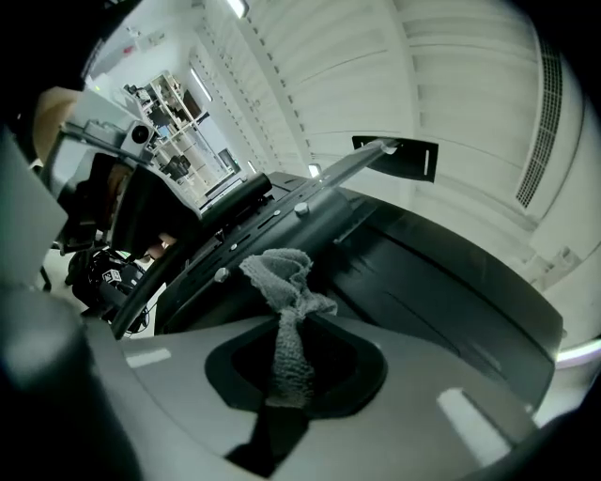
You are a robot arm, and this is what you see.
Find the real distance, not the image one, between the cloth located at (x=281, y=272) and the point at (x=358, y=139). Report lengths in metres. ~0.475 metres.
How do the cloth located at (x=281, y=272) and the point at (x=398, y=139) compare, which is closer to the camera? The cloth located at (x=281, y=272).
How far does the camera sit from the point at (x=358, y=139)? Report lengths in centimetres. ~37.3 centimetres.
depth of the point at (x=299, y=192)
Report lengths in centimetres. ~25.0 centimetres.
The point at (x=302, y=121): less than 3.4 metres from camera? Yes.
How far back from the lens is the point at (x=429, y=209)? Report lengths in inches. ~48.6 inches.
